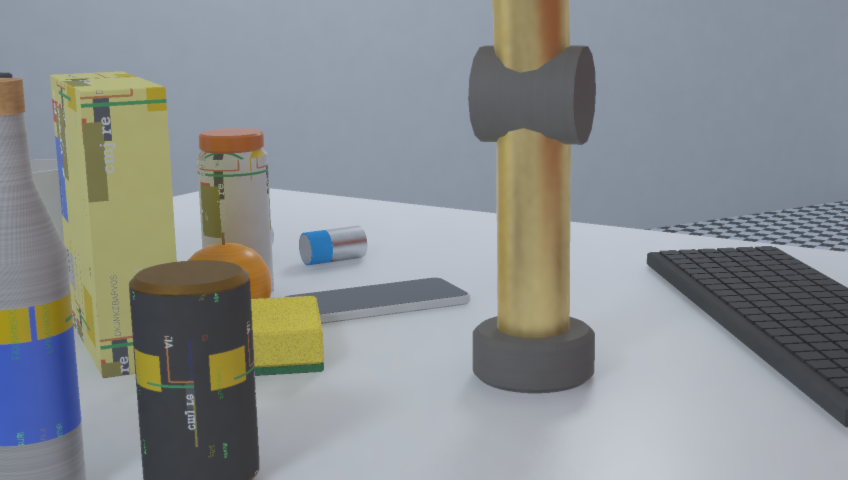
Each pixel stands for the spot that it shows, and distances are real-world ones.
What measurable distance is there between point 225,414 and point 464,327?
0.35m

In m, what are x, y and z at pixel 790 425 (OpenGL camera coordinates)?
(0.230, -0.116, -0.757)

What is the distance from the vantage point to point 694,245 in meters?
1.25

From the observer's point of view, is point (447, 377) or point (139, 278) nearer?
point (139, 278)

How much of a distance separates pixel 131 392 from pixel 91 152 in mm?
169

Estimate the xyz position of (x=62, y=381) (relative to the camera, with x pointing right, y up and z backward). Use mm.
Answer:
(-195, -76, -651)

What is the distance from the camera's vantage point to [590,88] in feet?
2.69

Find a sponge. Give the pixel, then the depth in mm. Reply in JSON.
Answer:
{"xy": [287, 335], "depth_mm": 866}

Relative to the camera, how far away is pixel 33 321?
0.63 m

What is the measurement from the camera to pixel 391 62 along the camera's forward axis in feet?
12.75

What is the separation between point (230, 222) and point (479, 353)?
11.84 inches

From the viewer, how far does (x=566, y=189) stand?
32.21 inches

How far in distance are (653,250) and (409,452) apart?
1.890 feet

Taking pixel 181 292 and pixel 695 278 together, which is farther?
pixel 695 278

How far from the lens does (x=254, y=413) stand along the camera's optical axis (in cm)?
68.1

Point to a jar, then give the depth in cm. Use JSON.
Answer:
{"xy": [235, 190], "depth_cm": 103.2}

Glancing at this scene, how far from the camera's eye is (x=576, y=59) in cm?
78.1

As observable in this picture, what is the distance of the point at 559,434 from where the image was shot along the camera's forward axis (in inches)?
29.50

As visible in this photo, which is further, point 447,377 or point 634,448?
point 447,377
